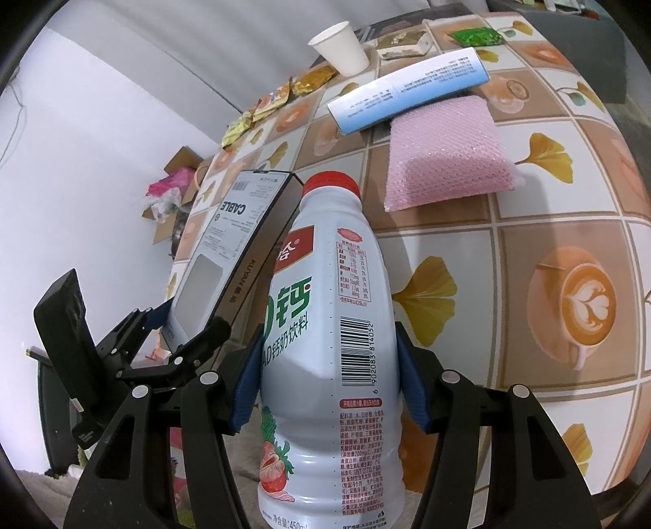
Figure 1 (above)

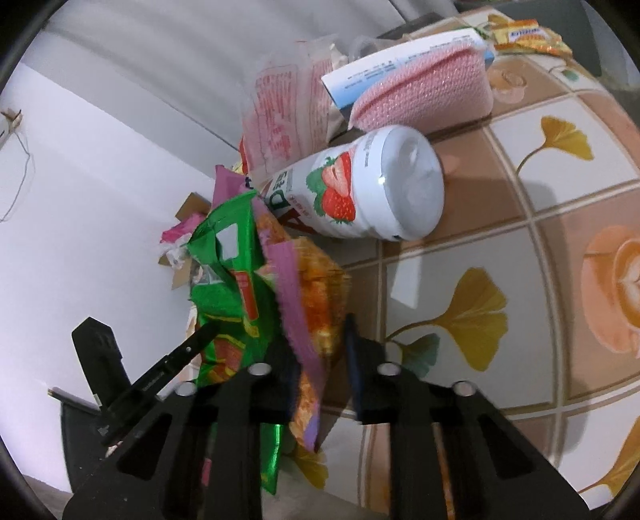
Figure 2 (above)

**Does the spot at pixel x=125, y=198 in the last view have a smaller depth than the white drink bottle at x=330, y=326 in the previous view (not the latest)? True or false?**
False

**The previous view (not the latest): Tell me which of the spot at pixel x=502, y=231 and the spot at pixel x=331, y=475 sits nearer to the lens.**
The spot at pixel x=331, y=475

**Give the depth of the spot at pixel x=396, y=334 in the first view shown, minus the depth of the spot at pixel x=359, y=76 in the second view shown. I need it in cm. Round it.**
-4 cm

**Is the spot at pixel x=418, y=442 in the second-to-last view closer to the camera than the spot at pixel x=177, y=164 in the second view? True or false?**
True

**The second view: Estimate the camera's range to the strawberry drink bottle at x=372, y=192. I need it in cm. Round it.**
About 12 cm

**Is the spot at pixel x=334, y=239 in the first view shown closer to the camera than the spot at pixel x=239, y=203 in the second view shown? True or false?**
True

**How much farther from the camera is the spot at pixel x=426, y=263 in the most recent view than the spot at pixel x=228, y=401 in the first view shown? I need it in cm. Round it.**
9 cm

